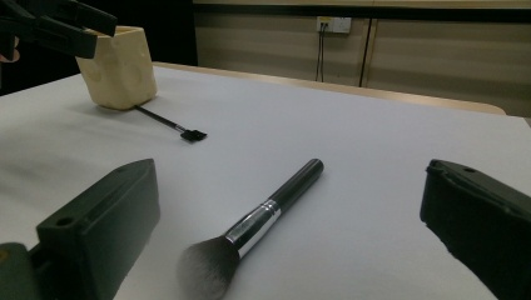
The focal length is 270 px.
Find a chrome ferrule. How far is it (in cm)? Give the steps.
Position in the image: (248, 230)
Edges: (245, 217), (263, 234)
Apparent span = √((263 - 245)² + (234 - 217)²) = 25 px
True span ≈ 1.8 cm
Depth = focal length × true span / apparent span = 270 × 1.8 / 25 = 19.4 cm
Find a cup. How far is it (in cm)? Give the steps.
Position in the image: (117, 73)
Edges: (83, 77), (151, 61)
Apparent span = √((151 - 83)² + (77 - 61)²) = 70 px
True span ≈ 9.9 cm
Depth = focal length × true span / apparent span = 270 × 9.9 / 70 = 38.2 cm
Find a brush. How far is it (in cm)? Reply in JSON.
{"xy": [209, 260], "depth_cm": 16.4}
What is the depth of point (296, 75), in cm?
159.3
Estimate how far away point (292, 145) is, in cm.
31.9
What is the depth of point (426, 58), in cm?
132.3
